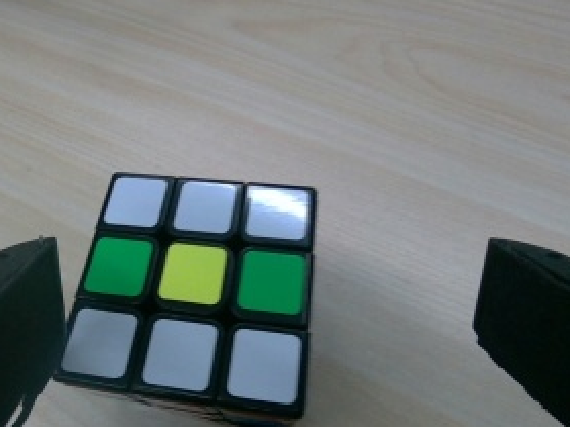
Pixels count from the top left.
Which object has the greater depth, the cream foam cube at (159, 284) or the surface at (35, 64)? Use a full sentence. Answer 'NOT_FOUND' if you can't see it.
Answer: NOT_FOUND
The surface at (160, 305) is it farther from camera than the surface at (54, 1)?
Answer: no
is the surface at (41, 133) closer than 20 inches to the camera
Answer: yes
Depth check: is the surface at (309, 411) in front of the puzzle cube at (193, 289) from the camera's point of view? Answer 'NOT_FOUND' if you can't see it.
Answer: no
